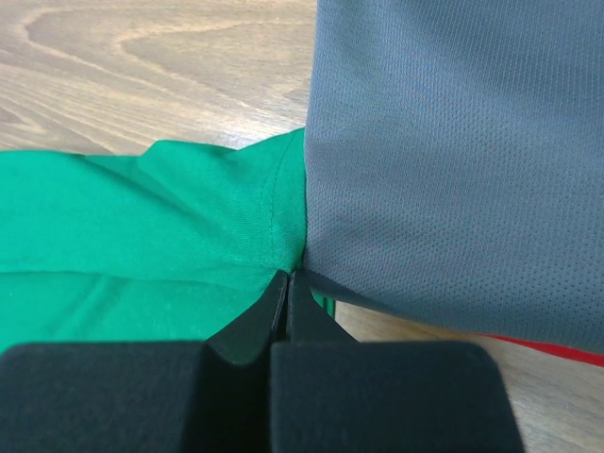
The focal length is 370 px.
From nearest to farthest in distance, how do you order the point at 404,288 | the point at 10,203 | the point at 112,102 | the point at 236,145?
the point at 404,288, the point at 236,145, the point at 112,102, the point at 10,203

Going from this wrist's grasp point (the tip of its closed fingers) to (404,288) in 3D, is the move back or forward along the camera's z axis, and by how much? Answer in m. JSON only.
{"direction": "back", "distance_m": 0.026}

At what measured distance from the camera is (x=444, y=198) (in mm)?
115

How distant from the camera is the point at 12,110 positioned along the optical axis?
0.294m

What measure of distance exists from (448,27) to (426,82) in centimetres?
2.0

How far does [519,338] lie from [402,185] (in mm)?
59

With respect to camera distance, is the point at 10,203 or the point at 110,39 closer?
the point at 110,39

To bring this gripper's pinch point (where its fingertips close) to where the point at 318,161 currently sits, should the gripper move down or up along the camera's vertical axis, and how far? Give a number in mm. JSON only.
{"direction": "up", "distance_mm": 45}

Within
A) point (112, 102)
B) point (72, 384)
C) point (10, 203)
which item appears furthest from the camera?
point (10, 203)

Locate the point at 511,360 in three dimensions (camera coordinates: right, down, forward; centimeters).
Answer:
(8.8, 5.6, 15.6)

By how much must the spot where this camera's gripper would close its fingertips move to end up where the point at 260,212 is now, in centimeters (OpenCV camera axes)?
(-1.4, -2.7, 2.4)

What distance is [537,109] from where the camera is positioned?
0.336 ft

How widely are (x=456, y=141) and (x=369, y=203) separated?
3.4 centimetres

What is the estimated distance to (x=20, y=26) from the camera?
28.8 cm

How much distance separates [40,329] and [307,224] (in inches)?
9.88

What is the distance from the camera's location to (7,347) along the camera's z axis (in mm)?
287

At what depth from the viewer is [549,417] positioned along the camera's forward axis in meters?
0.151

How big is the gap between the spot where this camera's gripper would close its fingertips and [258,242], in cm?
3.4

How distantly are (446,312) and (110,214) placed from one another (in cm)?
20.9

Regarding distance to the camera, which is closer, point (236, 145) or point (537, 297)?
point (537, 297)

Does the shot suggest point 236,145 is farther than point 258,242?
Yes

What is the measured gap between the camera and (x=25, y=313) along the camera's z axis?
28.4 centimetres

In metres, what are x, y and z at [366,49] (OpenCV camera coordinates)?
(0.023, -0.065, 0.134)

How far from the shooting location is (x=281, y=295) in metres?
0.114

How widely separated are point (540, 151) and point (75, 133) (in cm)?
28.6

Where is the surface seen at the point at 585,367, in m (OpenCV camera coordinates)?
(0.112, 0.056, 0.146)

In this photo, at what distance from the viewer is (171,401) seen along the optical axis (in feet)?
0.105
